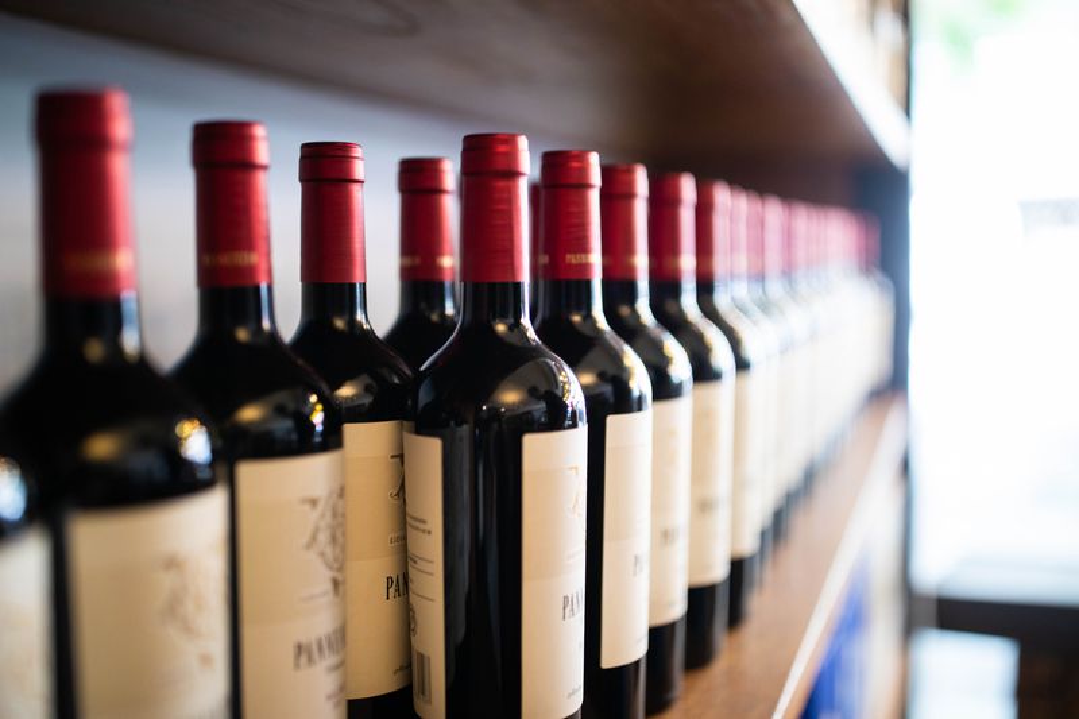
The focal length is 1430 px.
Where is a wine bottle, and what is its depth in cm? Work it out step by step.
Position in the image: (665, 420)
Opposite edges: (625, 165), (677, 695)
Apparent size = sqrt((677 - 625)^2 + (695 - 165)^2) = 533 px
Actual size: about 28.1 cm
Distance = focal length * actual size / apparent size = 1430 * 28.1 / 533 = 75.4 cm
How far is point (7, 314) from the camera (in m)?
0.699
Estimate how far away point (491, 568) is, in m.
0.640
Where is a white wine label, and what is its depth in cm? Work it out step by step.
Position in the image: (553, 572)
Opposite edges: (550, 718), (556, 432)
Apparent size = sqrt((556 - 550)^2 + (718 - 432)^2) = 286 px
Actual size: about 12.9 cm
Distance = focal length * actual size / apparent size = 1430 * 12.9 / 286 = 64.5 cm
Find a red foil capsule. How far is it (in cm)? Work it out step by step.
Position in the image: (85, 193)
Opposite edges: (82, 91), (88, 296)
Apparent size = sqrt((88 - 82)^2 + (296 - 91)^2) = 205 px
Actual size: about 7.3 cm
Distance = focal length * actual size / apparent size = 1430 * 7.3 / 205 = 50.9 cm
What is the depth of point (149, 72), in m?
0.771
